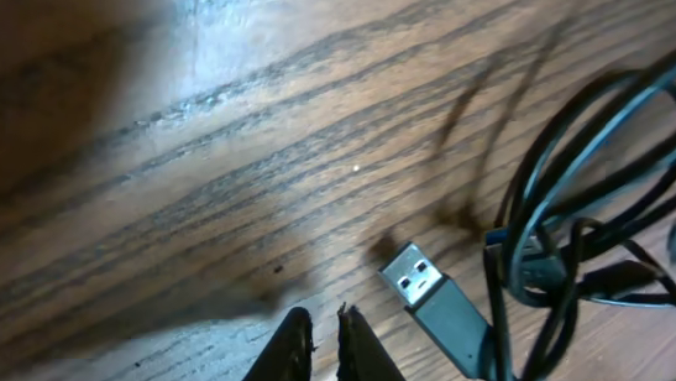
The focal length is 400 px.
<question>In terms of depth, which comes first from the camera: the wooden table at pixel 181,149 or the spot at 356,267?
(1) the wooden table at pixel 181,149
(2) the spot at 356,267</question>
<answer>(1)</answer>
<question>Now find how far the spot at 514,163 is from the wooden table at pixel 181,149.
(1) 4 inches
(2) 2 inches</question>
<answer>(1)</answer>
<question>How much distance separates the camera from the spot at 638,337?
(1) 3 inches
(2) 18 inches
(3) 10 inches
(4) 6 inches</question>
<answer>(3)</answer>
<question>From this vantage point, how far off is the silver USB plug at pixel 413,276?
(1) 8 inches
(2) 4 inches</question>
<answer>(2)</answer>
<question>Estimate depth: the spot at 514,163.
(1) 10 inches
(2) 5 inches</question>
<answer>(2)</answer>
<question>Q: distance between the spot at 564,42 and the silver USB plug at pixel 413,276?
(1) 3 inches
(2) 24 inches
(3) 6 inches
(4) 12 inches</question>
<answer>(1)</answer>
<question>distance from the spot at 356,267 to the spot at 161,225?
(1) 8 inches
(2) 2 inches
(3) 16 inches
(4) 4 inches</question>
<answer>(2)</answer>
